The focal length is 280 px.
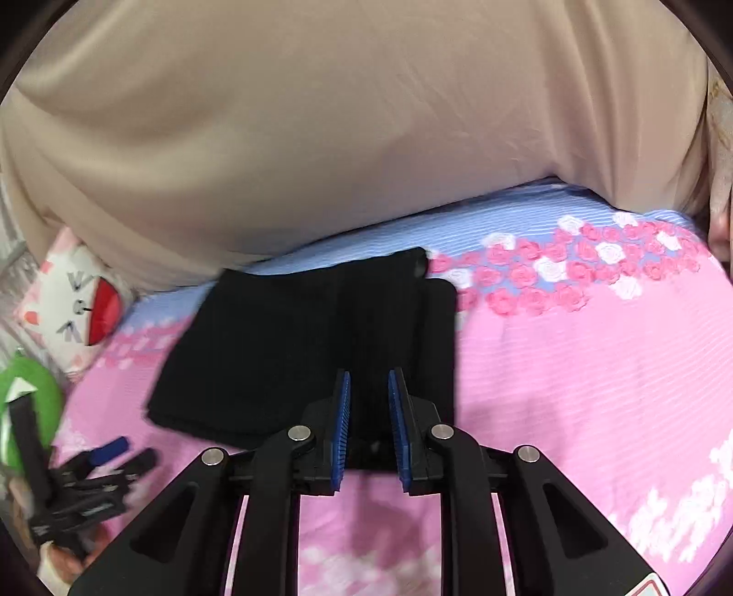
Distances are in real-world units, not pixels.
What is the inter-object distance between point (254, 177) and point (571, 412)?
0.364 m

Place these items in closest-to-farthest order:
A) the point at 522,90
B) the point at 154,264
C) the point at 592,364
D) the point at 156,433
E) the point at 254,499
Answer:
1. the point at 254,499
2. the point at 592,364
3. the point at 522,90
4. the point at 156,433
5. the point at 154,264

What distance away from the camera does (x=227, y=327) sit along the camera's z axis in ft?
0.869

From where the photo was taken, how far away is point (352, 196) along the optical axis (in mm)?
314

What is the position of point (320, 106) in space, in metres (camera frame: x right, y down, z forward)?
(-0.045, -0.192, 0.217)

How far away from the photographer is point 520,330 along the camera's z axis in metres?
0.209

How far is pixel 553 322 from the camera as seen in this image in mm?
201

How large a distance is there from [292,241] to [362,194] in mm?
139

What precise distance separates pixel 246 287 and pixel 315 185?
0.462ft

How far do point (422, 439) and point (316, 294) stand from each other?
18.8cm

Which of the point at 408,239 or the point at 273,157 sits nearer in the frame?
the point at 273,157

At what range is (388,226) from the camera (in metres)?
0.392

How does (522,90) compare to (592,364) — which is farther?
(522,90)

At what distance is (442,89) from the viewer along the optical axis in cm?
20.2

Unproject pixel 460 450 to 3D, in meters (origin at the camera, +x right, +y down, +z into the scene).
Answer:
(0.025, 0.039, 0.068)

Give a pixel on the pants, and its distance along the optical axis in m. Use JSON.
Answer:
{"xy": [284, 349], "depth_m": 0.218}

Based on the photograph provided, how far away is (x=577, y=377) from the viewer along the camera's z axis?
159mm

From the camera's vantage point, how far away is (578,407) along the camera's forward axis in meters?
0.143
